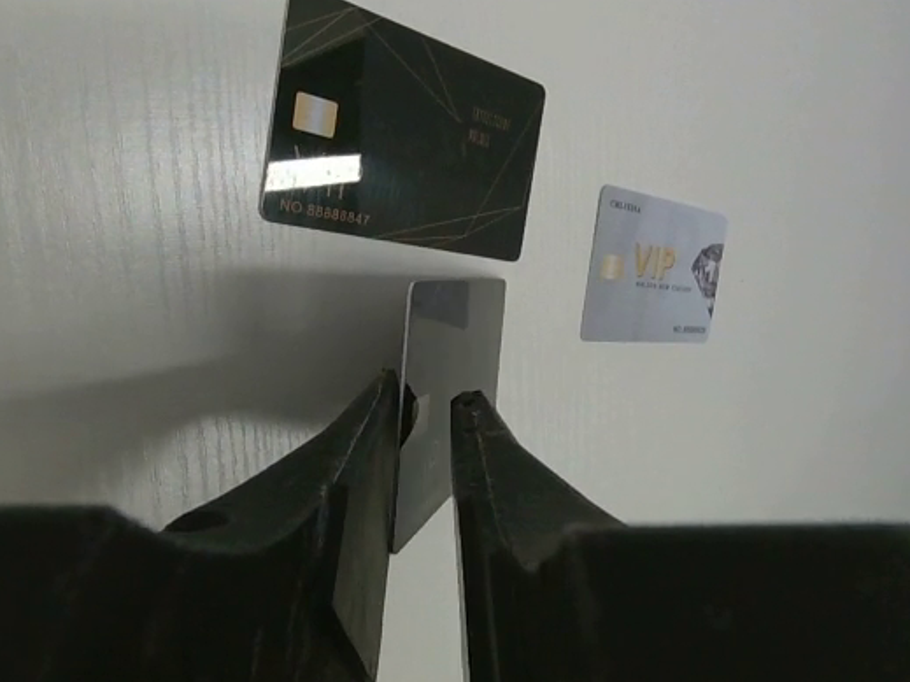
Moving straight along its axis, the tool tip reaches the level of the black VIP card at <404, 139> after 2.6 inches.
